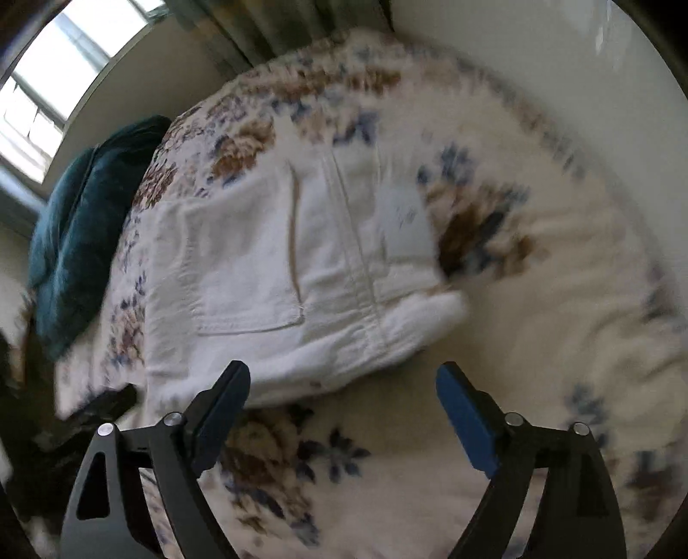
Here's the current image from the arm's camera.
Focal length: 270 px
Measure how far point 301,109 and point 451,466 are from each other.
1. 30.3 centimeters
2. 91.6 centimeters
3. 52.7 centimeters
1
How far does point 512,239 lie from the point of view of this shot?
1. 12.0 centimeters
2. 20.8 centimeters
1
I want to know how far point 493,176 is from point 512,239.
1. 4.8 centimeters
2. 10.1 centimeters
3. 44.9 centimeters
4. 21.3 centimeters
1
Kindly provide the distance between point 396,394 and point 467,474.
1. 5.4 centimeters
2. 7.9 centimeters
1
Between point 301,109 and point 467,474, which is nearer the lens?
1. point 467,474
2. point 301,109
1
Estimate the distance from the camera to point 493,176.
1. 6.4 centimeters
2. 13.5 centimeters
3. 28.3 centimeters
2
